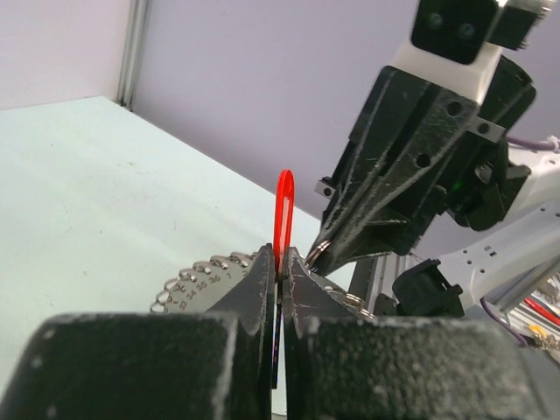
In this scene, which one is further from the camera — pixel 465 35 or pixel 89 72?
pixel 89 72

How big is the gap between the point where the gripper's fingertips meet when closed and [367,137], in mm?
90

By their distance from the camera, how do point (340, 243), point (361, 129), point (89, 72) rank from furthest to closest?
point (89, 72)
point (361, 129)
point (340, 243)

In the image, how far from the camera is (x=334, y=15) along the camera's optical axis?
25.98 inches

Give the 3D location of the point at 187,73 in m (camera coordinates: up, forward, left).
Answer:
(0.334, 0.813, 0.228)

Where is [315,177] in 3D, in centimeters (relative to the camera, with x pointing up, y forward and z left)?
(8.4, 81.4, -7.7)

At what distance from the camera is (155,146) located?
2.438ft

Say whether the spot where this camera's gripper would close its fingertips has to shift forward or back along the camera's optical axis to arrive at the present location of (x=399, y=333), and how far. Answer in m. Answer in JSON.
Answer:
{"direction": "back", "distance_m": 0.116}

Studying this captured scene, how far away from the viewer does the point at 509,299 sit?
0.74 meters

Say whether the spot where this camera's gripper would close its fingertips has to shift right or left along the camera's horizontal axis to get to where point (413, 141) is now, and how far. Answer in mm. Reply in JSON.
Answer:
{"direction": "right", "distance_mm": 73}

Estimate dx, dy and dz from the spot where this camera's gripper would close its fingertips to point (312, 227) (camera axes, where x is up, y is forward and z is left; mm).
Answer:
(-13, 584, -66)

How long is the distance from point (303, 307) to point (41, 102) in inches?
32.24

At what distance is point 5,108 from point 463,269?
81.5cm

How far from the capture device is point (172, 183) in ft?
2.15

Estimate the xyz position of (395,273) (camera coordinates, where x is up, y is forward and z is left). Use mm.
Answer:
(-126, 711, -235)

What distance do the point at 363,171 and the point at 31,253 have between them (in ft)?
1.41

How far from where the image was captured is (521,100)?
25.4 cm

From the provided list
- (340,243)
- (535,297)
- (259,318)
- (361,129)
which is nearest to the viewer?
(259,318)

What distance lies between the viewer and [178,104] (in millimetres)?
857

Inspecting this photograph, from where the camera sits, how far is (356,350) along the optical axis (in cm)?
3.3

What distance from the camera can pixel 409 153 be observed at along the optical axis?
18.6 cm

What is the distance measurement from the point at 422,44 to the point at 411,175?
0.08m

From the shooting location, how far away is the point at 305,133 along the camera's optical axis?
778mm

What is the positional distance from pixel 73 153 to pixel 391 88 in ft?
1.98

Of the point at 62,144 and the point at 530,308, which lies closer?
the point at 62,144

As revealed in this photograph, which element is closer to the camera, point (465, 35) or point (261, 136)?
point (465, 35)

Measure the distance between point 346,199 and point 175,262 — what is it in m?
0.38
